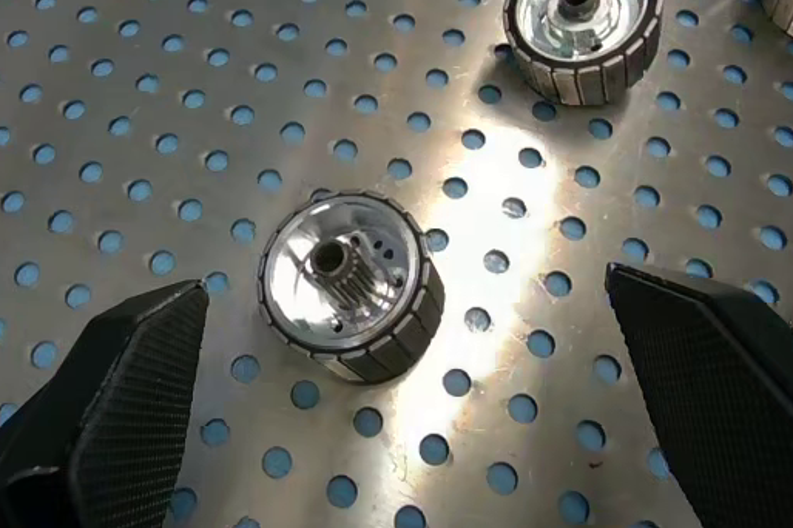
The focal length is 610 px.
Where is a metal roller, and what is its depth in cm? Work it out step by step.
Location: (347, 308)
Edges: (276, 231), (433, 334)
Span in the image = √((433 − 276)² + (334 − 231)²) = 188 px
Real span ≈ 4.7 cm
Distance from the camera = focal length × real span / span in the image = 610 × 4.7 / 188 = 15.2 cm
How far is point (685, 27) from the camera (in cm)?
19.0
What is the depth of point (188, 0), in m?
0.21
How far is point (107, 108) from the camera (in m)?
0.20
